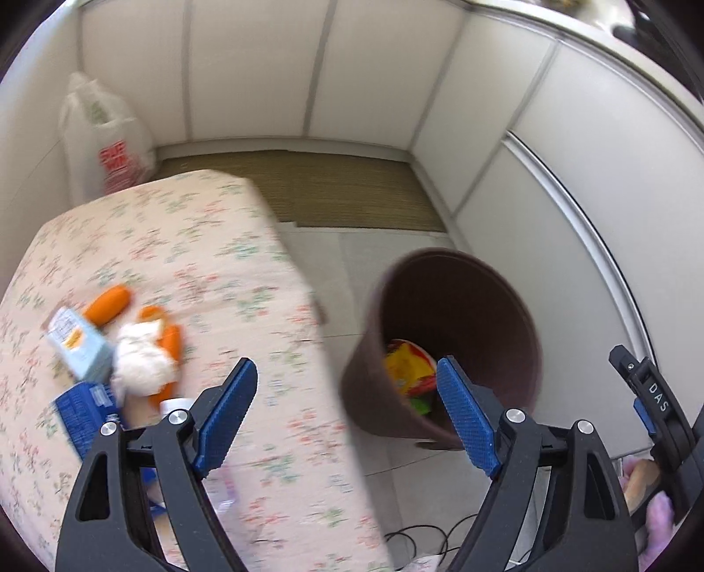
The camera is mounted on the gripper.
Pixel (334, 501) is 0.000 metres above the table.
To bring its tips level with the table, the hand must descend 0.143 metres.
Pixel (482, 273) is 0.029 metres above the table.
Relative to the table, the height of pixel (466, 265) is 0.027 metres.
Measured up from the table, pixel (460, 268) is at 0.020 metres.
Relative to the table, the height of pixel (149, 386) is 0.039 metres.
